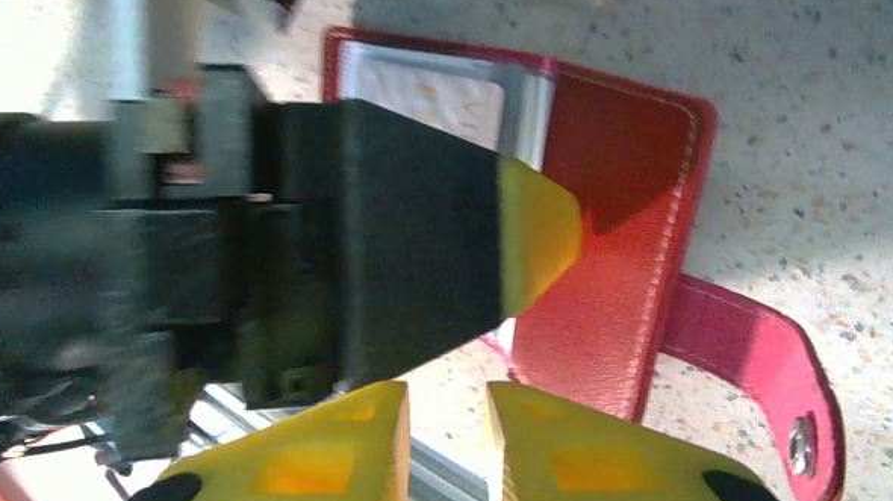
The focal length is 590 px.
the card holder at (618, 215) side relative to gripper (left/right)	Right
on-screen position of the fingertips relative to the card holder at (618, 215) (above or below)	Below
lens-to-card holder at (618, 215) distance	15.7 cm
